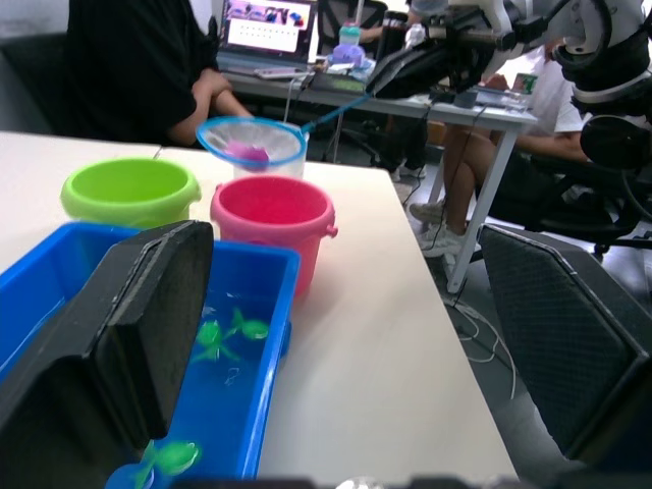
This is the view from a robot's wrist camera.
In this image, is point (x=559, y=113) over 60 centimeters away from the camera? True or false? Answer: true
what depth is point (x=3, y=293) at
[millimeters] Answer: 253 millimeters
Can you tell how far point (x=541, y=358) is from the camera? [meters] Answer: 0.074 meters
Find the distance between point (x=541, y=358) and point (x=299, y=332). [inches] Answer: 11.1 inches
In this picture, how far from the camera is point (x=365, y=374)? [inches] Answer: 12.5 inches
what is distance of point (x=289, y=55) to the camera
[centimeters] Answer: 121.9 centimeters
